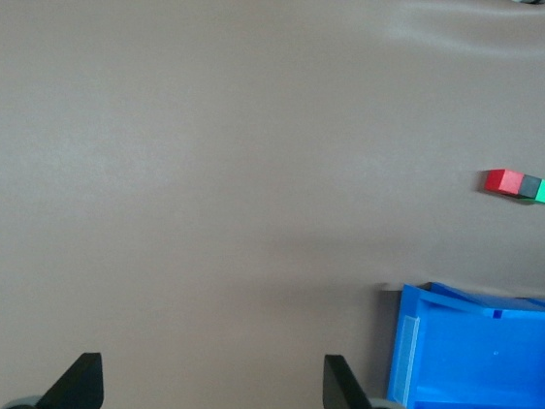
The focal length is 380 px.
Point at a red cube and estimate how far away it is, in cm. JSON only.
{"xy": [502, 181], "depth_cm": 60.1}
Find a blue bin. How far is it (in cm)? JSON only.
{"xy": [468, 362], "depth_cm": 66.6}
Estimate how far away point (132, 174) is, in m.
0.613
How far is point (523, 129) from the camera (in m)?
0.634
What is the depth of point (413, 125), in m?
0.625
